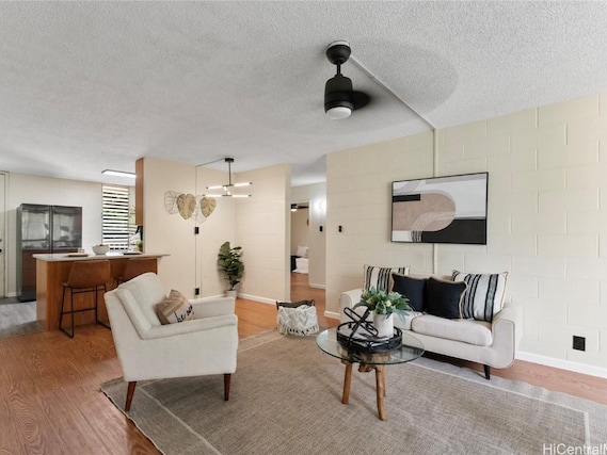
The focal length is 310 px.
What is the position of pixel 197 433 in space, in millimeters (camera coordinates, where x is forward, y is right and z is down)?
(1928, -672, 1305)

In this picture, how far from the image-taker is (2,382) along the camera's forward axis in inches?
99.2

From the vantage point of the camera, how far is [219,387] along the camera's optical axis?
249 cm

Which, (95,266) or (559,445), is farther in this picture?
(95,266)

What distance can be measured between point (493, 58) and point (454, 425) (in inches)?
99.7

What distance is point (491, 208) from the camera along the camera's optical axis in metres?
3.39

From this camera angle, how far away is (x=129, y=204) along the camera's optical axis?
741 cm

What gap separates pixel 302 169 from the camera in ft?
19.5

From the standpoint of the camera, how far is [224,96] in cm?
275

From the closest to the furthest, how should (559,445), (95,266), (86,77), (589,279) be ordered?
(559,445) < (86,77) < (589,279) < (95,266)

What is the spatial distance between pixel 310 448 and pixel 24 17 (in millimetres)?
3004

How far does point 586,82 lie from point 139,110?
3.97 meters

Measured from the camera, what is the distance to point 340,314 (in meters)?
3.52

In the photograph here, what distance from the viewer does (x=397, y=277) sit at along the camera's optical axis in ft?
11.4

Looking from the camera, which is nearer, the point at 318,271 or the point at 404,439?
the point at 404,439

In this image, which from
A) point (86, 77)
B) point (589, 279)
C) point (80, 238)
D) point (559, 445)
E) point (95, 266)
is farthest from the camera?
point (80, 238)

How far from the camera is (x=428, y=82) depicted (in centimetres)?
259

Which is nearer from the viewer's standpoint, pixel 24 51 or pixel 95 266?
pixel 24 51

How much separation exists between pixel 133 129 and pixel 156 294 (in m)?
2.05

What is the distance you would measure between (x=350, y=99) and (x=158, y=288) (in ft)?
7.50

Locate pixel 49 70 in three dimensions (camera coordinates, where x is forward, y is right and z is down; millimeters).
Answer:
(2246, -1921, -1184)

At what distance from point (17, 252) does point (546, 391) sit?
822 centimetres

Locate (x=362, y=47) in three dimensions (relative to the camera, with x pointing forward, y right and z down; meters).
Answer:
(2.07, 0.38, -1.19)
